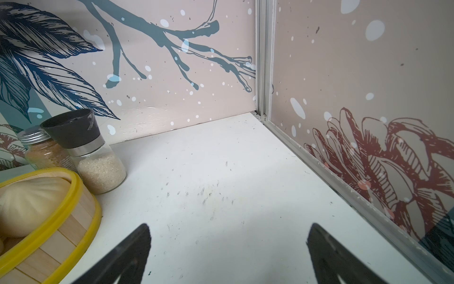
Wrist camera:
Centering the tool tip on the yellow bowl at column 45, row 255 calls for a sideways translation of 19.4cm left.
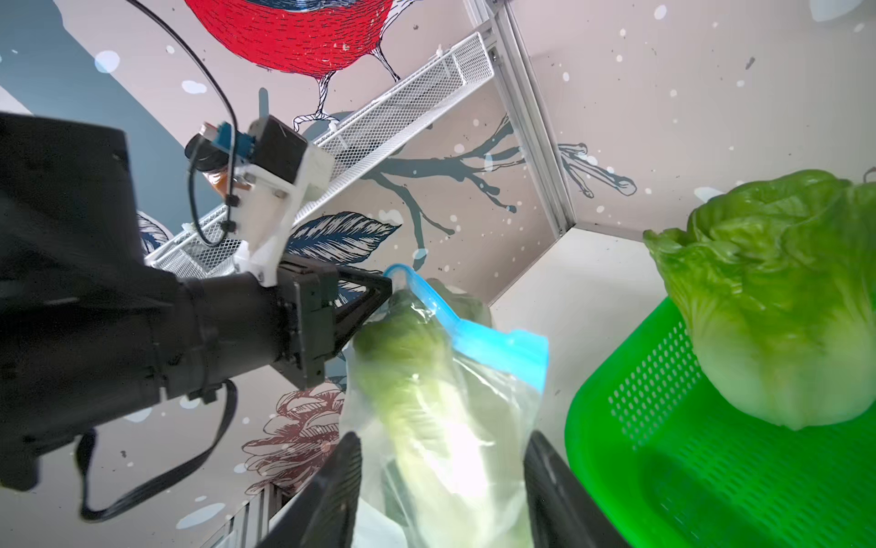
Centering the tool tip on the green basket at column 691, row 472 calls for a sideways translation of 22.1cm right.
